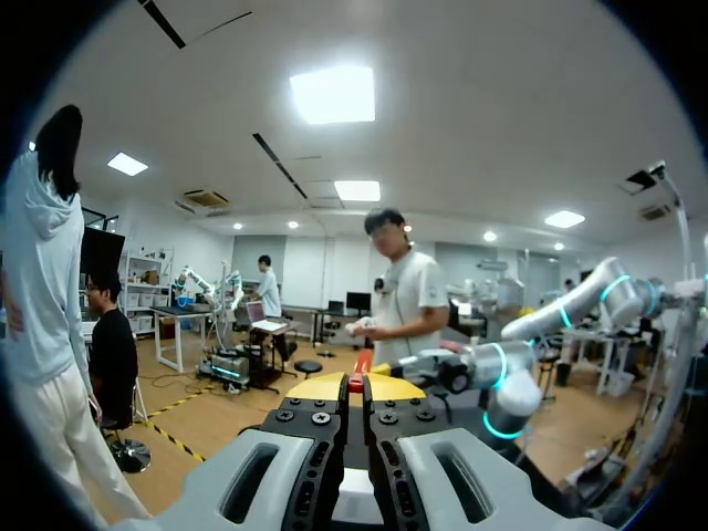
i need the depth for point (x=302, y=254)
[feet] 17.6 feet
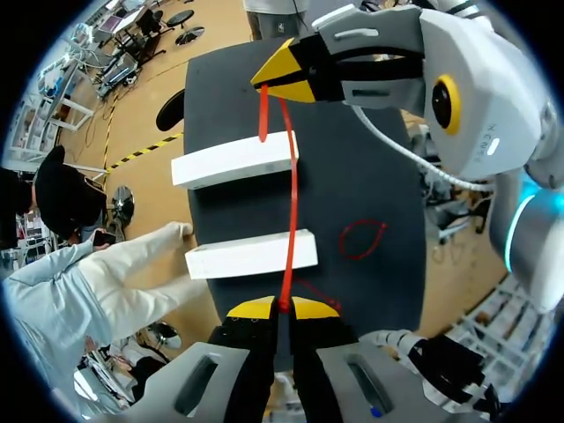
i need the depth for point (x=392, y=245)
[feet] 1.6 feet
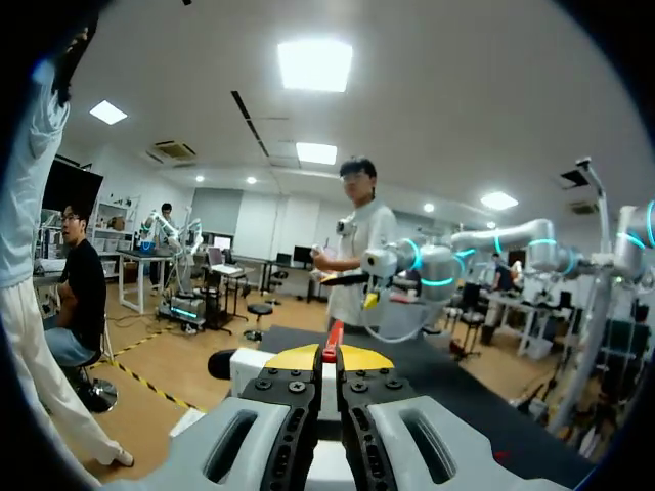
i need the depth for point (x=171, y=236)
[feet] 6.9 feet
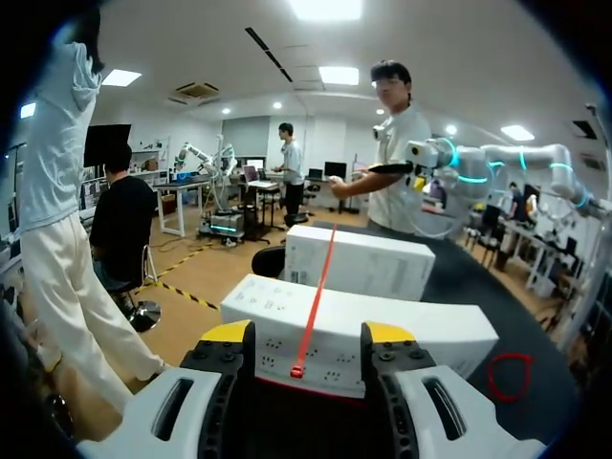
i need the depth for point (x=338, y=74)
[feet] 7.7 feet
